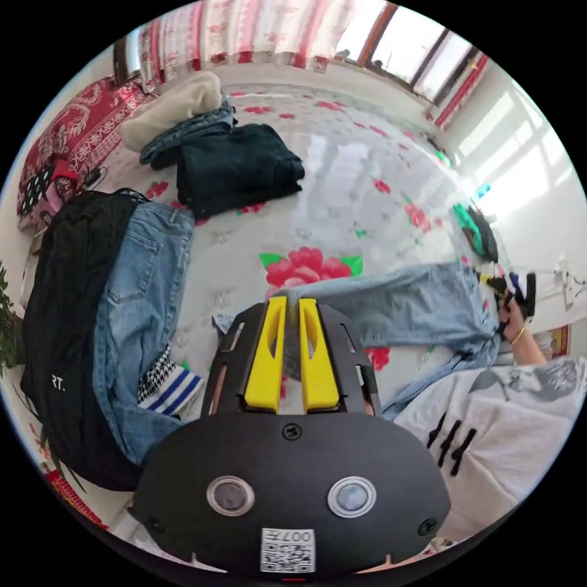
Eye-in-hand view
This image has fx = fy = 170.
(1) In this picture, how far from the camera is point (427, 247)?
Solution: Approx. 47.7 centimetres
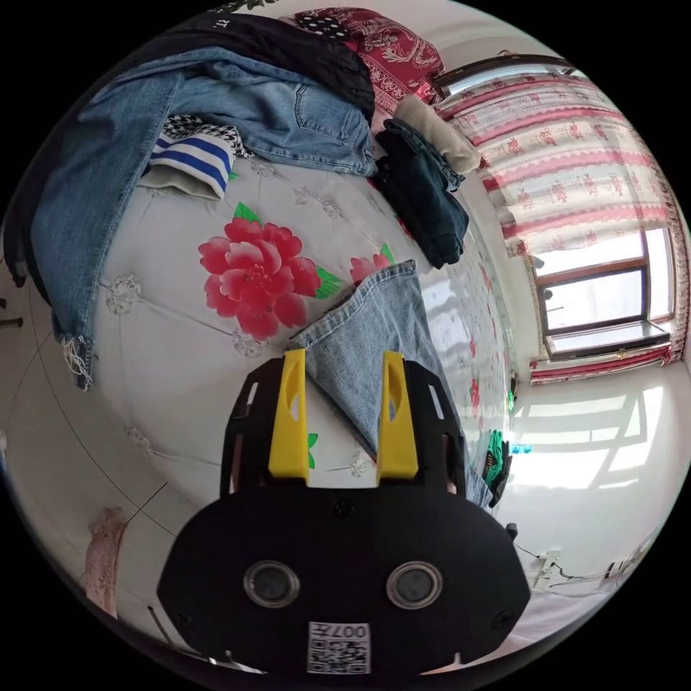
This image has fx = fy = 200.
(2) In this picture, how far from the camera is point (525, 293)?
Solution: Approx. 130.4 centimetres
